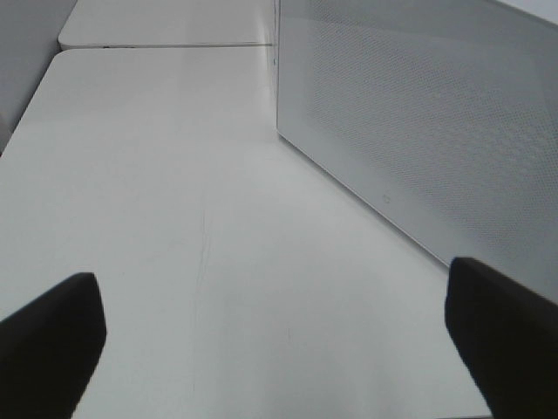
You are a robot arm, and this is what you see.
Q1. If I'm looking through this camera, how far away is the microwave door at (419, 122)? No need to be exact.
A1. roughly 36 cm

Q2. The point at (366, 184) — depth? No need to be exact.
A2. roughly 45 cm

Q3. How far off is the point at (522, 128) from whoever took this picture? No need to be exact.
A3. roughly 29 cm

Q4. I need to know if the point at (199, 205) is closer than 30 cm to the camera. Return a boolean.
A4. false

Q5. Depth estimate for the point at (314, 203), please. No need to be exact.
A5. roughly 48 cm

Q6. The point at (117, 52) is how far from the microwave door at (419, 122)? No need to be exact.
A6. roughly 52 cm

